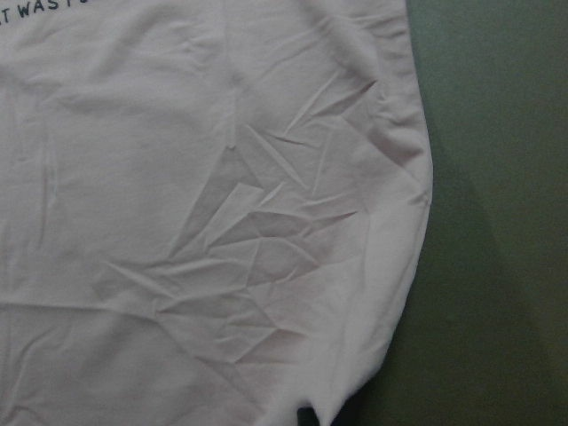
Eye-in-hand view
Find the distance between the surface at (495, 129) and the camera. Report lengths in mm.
219mm.
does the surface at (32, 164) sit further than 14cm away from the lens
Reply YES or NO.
YES.
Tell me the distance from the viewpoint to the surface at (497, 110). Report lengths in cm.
22.1cm from the camera.
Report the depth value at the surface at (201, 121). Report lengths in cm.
Depth: 24.4cm.
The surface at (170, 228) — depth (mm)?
237mm from the camera.
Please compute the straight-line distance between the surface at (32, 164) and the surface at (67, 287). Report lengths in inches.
roughly 3.2in
